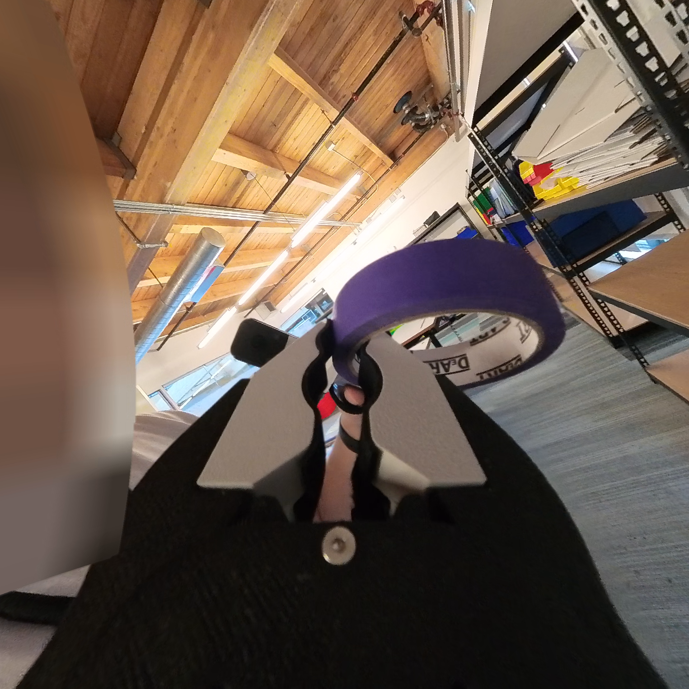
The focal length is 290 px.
> farther from camera: the point at (300, 16) or the point at (390, 113)?
point at (390, 113)
> depth from camera for the point at (323, 139)
I need it in feet.
10.0
> I need to know which of the point at (176, 214) and the point at (195, 132) is farther from the camera.
point at (176, 214)
> Where along the depth axis is the point at (620, 69), counting from the camera? I need it in feet.
1.7
